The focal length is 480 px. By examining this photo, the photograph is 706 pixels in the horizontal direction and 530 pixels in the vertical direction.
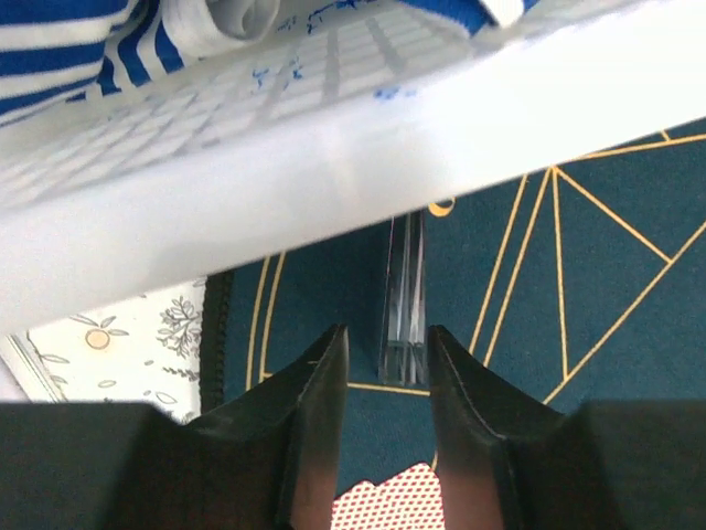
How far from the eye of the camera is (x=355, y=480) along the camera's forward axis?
194mm

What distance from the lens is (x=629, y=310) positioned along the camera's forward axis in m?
0.167

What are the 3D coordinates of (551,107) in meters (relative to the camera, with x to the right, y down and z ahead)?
(0.022, -0.018, 0.052)

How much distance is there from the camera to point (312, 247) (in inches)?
6.47

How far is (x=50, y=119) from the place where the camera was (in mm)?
148

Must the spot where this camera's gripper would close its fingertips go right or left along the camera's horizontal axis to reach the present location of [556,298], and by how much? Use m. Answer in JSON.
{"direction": "right", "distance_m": 0.062}

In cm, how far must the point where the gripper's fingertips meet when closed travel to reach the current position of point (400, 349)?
2.8

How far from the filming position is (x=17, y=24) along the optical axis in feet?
0.322

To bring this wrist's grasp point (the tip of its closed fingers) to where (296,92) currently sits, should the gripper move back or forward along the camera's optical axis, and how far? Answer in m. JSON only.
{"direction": "back", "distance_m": 0.078}

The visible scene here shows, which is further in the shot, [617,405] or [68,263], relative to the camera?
[68,263]

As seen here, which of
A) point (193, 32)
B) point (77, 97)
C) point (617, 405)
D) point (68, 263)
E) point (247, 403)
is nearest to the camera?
point (617, 405)

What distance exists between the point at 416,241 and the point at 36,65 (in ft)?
0.362

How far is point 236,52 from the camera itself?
0.135 meters

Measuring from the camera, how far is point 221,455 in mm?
46

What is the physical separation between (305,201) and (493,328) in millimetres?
131

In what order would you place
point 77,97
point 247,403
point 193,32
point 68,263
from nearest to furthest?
point 68,263
point 247,403
point 193,32
point 77,97

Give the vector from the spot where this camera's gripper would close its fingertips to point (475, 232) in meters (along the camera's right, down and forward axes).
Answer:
(0.030, -0.031, 0.012)

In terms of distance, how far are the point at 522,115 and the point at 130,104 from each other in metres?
0.122

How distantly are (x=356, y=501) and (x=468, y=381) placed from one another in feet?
0.425

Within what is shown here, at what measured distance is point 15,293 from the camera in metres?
0.064

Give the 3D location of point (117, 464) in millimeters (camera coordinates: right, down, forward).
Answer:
(-16, 14, 33)

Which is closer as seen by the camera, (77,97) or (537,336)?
(77,97)

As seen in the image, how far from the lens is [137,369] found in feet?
0.611

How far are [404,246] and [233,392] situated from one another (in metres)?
0.085

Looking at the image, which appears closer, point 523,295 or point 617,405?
point 617,405

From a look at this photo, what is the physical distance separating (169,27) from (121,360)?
0.404 ft

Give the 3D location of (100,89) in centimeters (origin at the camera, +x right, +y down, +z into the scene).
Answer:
(-7.1, -4.9, 14.0)
